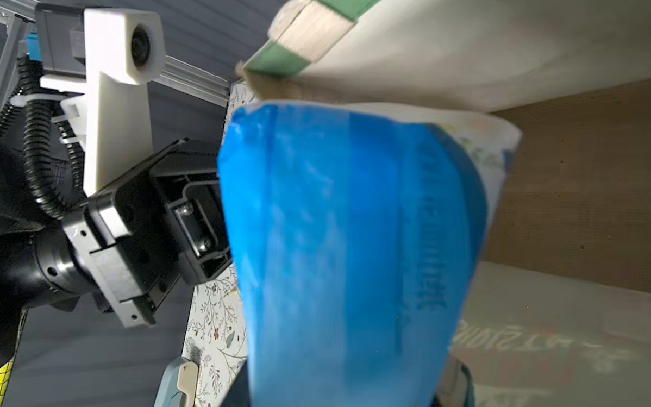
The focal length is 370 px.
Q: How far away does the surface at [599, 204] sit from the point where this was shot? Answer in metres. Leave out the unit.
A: 0.24
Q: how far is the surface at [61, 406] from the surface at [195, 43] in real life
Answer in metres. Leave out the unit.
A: 0.65
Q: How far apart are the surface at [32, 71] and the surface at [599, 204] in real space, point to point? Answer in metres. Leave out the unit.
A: 0.33
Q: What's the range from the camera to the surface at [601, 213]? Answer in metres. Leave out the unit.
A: 0.24
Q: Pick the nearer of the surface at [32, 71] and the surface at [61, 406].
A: surface at [32, 71]
